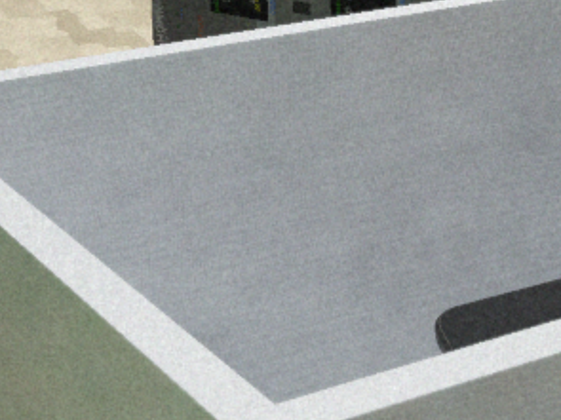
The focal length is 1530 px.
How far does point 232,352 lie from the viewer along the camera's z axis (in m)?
0.581

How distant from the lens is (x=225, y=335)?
576 mm

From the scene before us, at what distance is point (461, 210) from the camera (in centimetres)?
61.6

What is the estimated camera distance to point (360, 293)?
60.3 cm

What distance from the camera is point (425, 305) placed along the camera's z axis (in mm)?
622

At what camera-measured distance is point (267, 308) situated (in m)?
0.582
